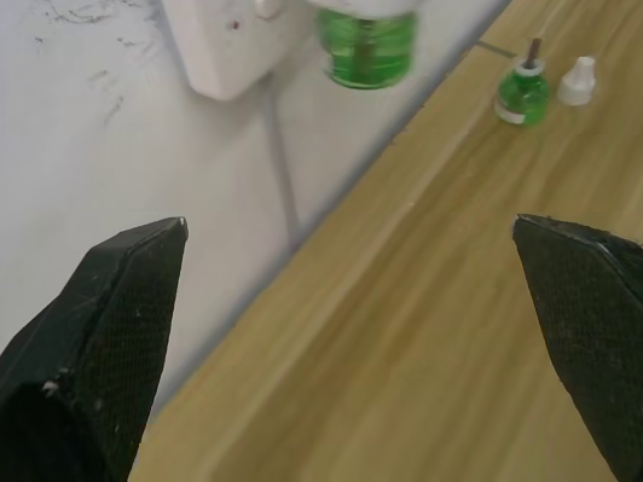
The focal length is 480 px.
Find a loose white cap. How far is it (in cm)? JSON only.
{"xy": [579, 82], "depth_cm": 40.9}
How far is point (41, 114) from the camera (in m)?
0.180
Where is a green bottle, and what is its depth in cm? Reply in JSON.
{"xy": [368, 47], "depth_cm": 20.2}
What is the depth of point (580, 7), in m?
0.498
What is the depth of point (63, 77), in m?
0.181
